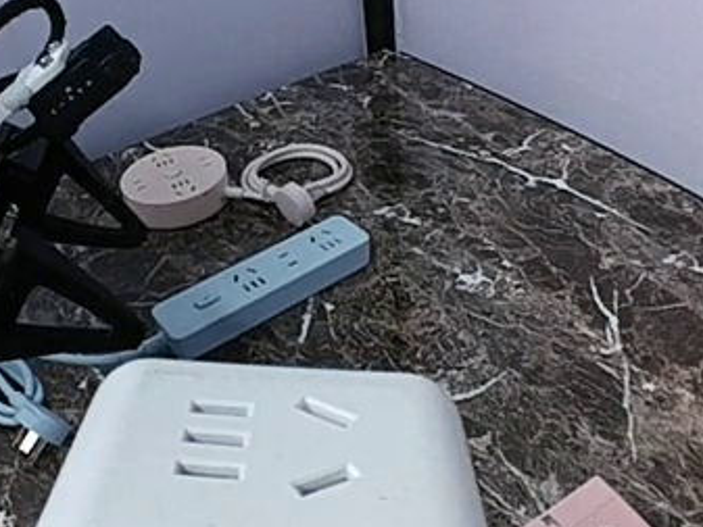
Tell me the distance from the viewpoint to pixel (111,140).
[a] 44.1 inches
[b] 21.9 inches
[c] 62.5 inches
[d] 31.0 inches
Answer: d
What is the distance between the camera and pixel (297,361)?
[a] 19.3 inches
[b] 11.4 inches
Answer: a
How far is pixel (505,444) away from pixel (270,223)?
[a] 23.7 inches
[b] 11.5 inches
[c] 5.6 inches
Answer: b
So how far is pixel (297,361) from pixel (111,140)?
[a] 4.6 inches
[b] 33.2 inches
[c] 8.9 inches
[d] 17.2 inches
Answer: d
